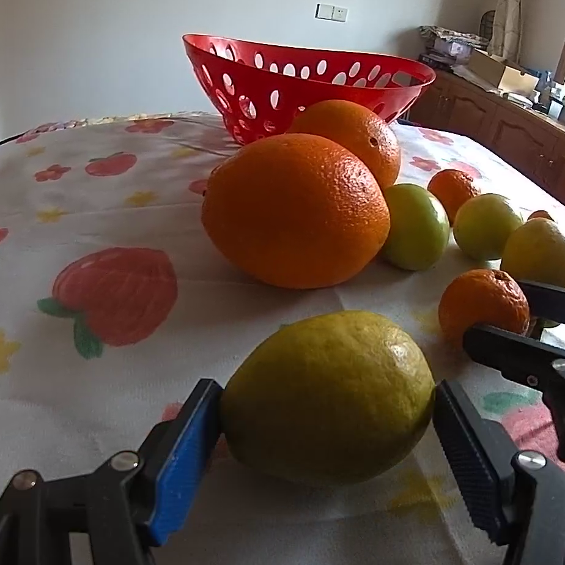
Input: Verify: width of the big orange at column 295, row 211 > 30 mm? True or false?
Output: true
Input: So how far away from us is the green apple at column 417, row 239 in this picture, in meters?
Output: 0.213
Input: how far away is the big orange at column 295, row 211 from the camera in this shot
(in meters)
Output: 0.157
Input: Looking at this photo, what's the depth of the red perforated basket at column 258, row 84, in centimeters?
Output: 24.3
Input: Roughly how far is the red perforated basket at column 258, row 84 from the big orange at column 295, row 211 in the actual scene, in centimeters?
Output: 15.0
